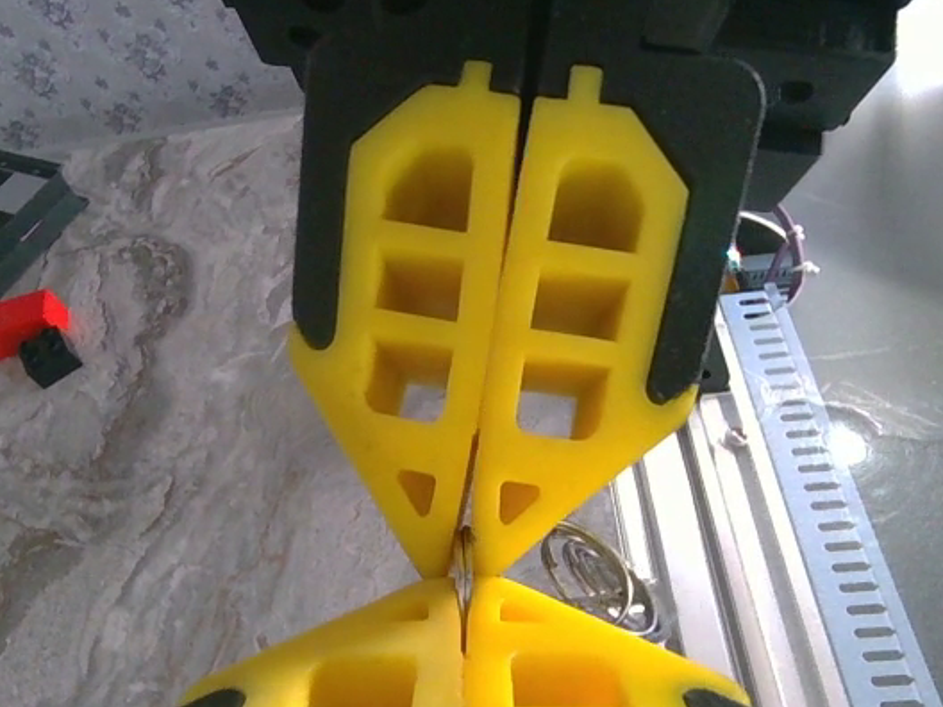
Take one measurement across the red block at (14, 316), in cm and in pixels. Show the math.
Real size ≈ 3.4 cm
Edge pixels: (9, 298), (21, 341)
Size in the image = √((21 − 9)² + (341 − 298)²) = 45 px
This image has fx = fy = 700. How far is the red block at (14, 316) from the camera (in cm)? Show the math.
Depth = focal length × real size / size in the image = 700 × 3.4 / 45 = 52.9 cm
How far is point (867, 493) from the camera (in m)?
0.38
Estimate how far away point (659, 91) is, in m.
0.08
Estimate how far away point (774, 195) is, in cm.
13.1
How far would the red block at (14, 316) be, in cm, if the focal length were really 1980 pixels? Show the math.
Depth = focal length × real size / size in the image = 1980 × 3.4 / 45 = 149.6 cm
